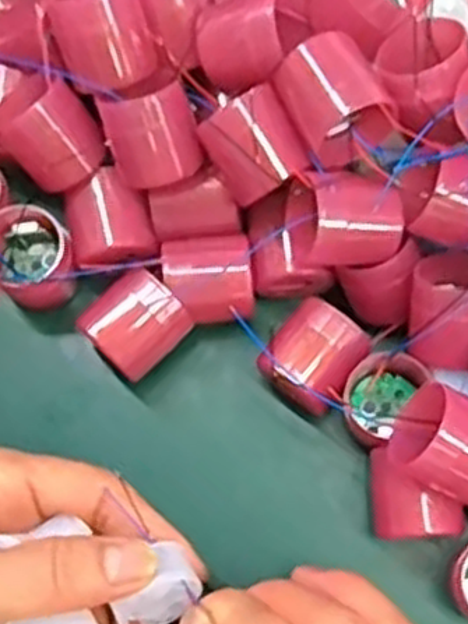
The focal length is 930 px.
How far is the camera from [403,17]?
0.301 metres

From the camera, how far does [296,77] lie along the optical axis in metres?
0.293

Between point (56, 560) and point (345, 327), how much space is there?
0.123 metres

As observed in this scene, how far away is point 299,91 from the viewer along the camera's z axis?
292mm

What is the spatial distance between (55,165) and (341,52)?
0.102 metres

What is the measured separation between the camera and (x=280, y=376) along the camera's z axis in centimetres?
31.2

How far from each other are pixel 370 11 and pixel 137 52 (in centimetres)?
7.6

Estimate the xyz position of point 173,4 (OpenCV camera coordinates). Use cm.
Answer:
(-1.9, -10.1, 31.9)

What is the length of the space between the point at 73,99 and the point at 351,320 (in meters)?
0.118

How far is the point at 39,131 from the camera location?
0.311m

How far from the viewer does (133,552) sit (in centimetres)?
25.8

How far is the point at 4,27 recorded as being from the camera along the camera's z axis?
0.340 meters

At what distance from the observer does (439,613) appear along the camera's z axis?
0.309 metres

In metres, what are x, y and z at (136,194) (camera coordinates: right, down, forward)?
(-0.033, -0.040, 0.325)

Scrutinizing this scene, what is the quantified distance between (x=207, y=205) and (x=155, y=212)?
0.018 meters

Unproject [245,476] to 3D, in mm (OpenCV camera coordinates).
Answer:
(4, 59, 325)

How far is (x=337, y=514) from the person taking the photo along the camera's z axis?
31.5 centimetres
